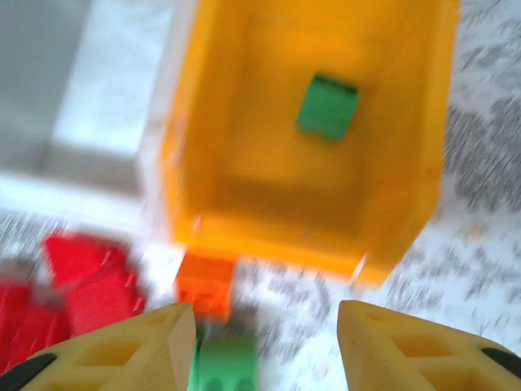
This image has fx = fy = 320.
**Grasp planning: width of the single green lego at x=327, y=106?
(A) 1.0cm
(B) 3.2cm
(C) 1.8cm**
B

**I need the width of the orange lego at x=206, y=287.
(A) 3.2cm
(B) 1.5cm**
A

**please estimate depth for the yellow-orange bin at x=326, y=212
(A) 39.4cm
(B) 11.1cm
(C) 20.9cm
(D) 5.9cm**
C

